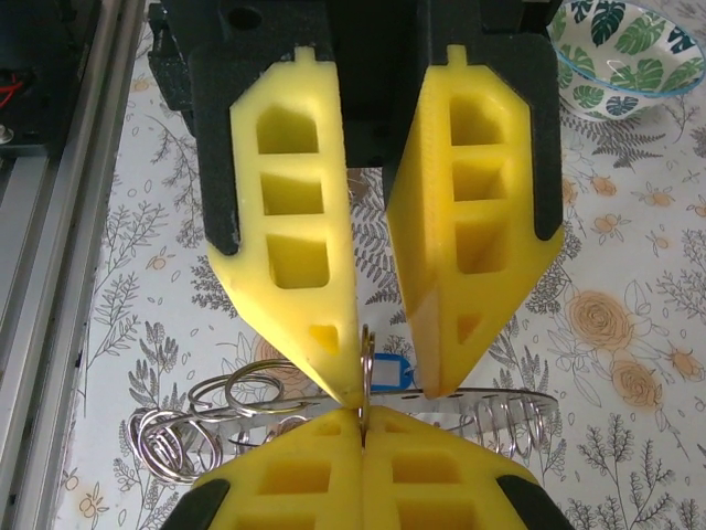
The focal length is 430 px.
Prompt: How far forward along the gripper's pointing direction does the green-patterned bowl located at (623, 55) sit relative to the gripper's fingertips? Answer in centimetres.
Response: About 34.6 cm.

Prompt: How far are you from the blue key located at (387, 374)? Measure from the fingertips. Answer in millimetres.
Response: I estimate 151 mm.

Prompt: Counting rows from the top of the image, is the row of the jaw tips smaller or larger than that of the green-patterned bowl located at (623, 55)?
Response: The row number is larger for the jaw tips.

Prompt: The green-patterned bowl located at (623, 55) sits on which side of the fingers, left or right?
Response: Looks like right.

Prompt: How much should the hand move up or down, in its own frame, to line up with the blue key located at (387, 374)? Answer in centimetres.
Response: It's 8.6 cm down.

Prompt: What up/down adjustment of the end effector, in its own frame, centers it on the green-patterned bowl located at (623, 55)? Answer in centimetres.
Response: Go 8.0 cm up.

